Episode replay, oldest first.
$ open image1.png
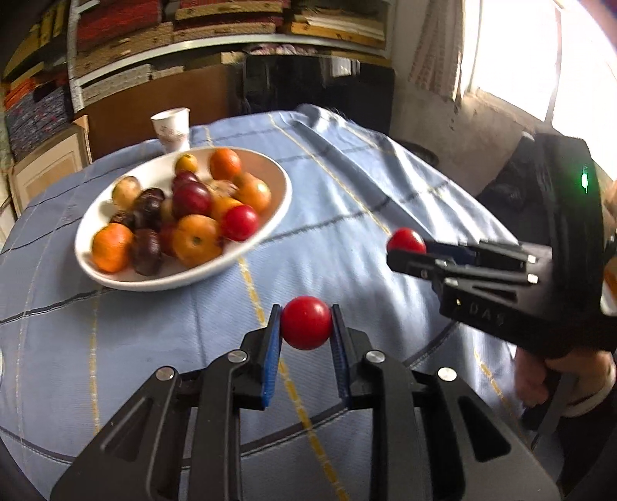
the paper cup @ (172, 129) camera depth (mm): 338
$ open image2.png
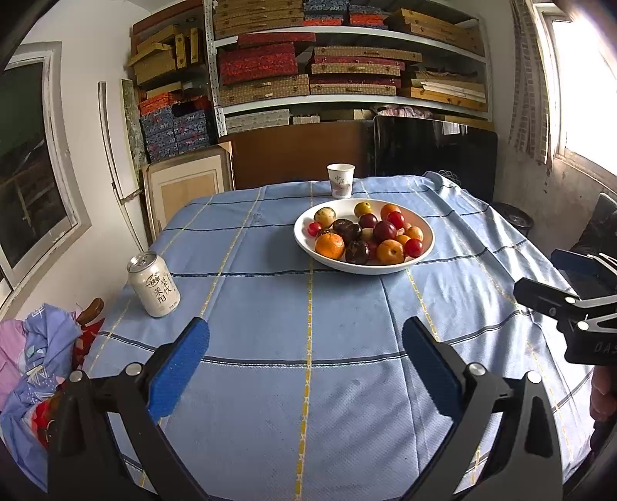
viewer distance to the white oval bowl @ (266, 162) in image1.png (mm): 285
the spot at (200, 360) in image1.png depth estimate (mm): 145
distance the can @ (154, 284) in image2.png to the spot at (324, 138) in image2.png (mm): 1283
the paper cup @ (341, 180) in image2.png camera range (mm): 588
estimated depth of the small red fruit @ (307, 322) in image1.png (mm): 106
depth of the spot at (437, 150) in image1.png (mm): 1237
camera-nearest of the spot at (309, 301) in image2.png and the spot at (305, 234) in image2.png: spot at (309, 301) in image2.png
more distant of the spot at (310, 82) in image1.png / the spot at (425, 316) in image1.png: spot at (310, 82) in image1.png
